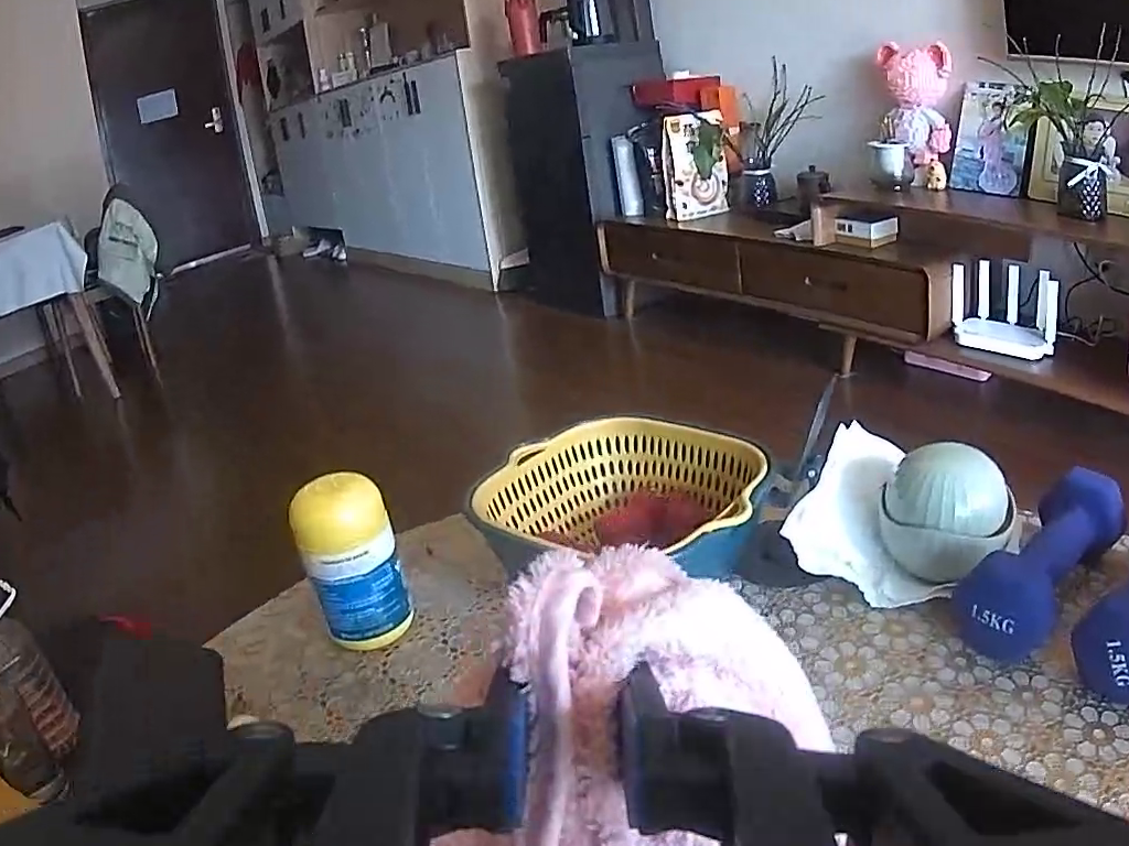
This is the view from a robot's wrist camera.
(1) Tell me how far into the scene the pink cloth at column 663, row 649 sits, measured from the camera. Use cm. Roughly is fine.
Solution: 13 cm, roughly.
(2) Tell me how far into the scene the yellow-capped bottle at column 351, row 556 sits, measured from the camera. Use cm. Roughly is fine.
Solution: 49 cm, roughly.
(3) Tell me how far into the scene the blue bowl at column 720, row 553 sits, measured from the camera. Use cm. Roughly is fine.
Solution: 50 cm, roughly.
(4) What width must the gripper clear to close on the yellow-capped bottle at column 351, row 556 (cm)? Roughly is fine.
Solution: About 6 cm.
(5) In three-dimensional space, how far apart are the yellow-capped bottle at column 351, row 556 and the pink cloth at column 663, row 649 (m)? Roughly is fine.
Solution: 0.39 m
